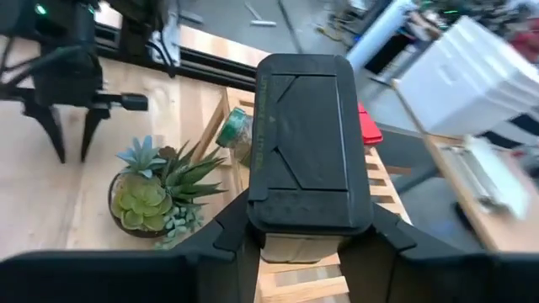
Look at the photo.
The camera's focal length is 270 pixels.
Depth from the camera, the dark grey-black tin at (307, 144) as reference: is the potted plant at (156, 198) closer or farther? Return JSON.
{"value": "farther"}
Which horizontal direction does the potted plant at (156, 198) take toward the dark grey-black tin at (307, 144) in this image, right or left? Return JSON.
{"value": "right"}
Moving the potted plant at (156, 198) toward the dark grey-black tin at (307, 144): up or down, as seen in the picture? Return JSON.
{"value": "up"}
